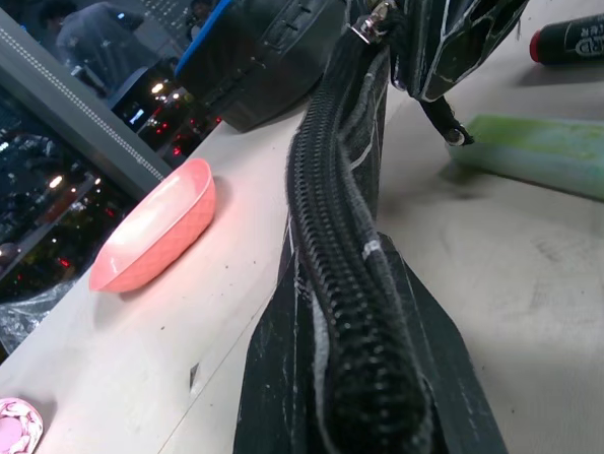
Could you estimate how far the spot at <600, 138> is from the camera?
It's 12.9 cm away.
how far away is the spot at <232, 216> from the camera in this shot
I'd estimate 33.6 cm.
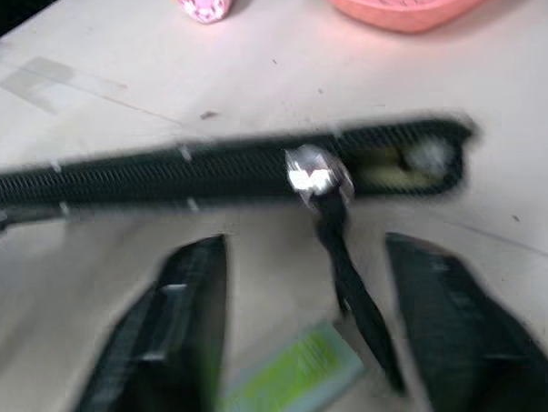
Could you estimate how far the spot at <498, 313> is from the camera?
It's 6.7 cm away.
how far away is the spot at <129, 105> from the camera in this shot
I'd estimate 29.2 cm.
